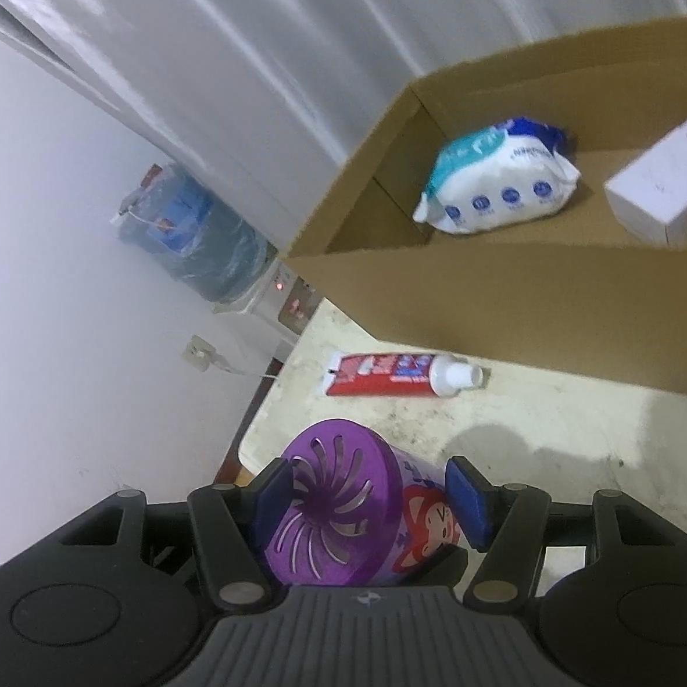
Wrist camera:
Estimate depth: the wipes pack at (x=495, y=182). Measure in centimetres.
about 29.0 centimetres
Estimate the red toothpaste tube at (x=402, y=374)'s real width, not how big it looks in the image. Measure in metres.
about 0.032 metres
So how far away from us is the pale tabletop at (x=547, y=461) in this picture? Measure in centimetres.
about 22.2 centimetres
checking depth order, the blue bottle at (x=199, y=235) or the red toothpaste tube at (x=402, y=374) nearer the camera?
the red toothpaste tube
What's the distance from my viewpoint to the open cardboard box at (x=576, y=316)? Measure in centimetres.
about 18.3 centimetres
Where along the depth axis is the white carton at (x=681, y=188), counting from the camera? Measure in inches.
about 7.7 inches
